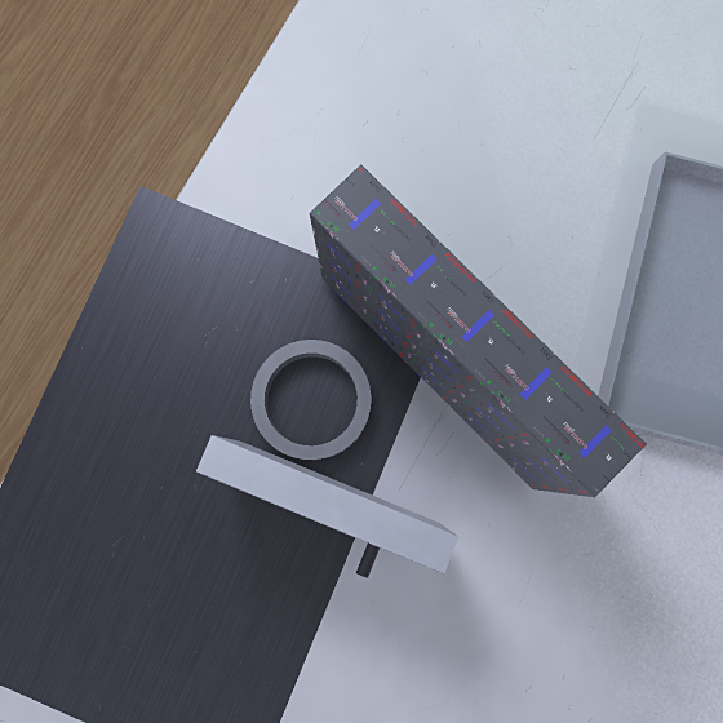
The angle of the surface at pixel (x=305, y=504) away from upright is 90 degrees.
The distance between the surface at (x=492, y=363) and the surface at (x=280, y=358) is 22.1 centimeters.
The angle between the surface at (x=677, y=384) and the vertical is 90 degrees.
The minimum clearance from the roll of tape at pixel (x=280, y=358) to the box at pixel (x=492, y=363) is 3.0 centimeters.
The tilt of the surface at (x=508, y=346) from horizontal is 0 degrees.
